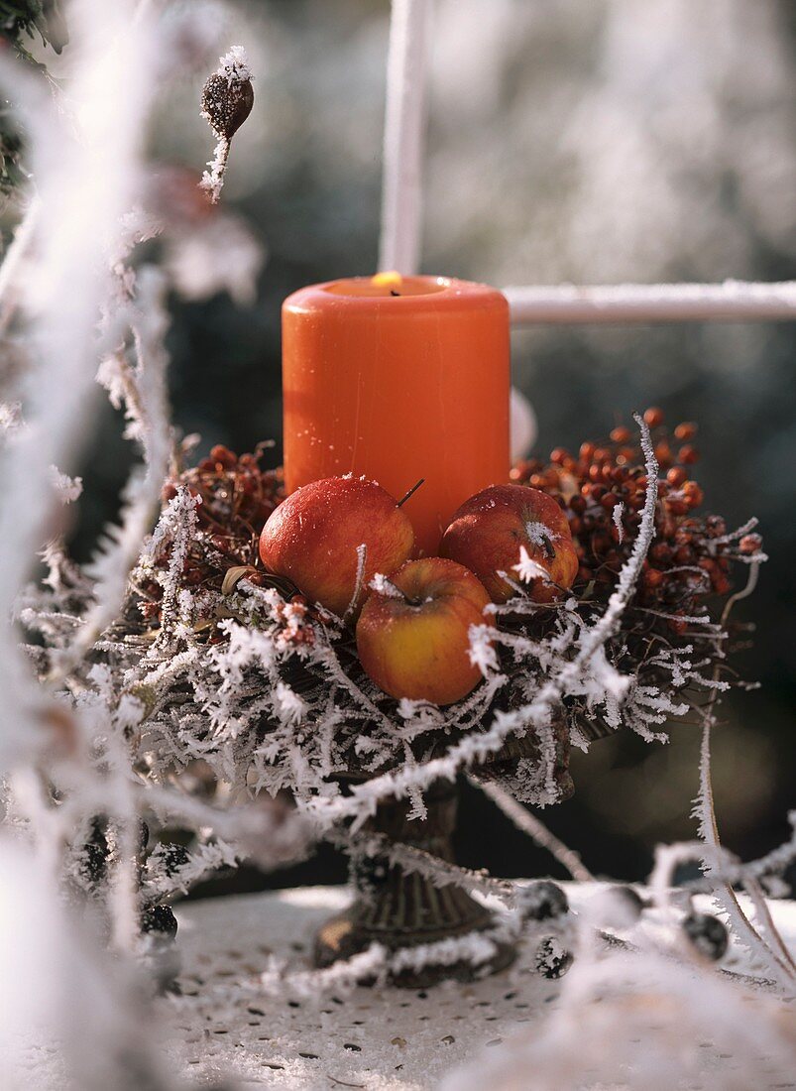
What's the camera depth reading for the orange pillar candle, in mm? Digits only.
671
How much distance separates the camera from the ornate metal foot, in mm? Digits only.
733
In terms of distance from the camera, by what margin does point x=160, y=858 exceed point x=110, y=4, in mm? Digits only.
89
distance from camera to point x=269, y=777, in mm? Digits only.
606
Is point x=387, y=336 in front of the dried seed pod at pixel x=226, y=104, as seen from the camera? Yes or no?
No.
Not the pixel distance, the real one: how far is the ornate metal foot at pixel x=411, y=901 from the red apple at pixel x=336, y=539, in mm? Digits only.
184
Estimate the distance between the camera and the red apple at pixel x=336, y=539. Answer in mm. Digits only.
617
Find the real distance, not the image one, between the dried seed pod at pixel x=226, y=104 and the orange pillar candle at pixel x=398, y=389. Answer in mm. Digits only.
136
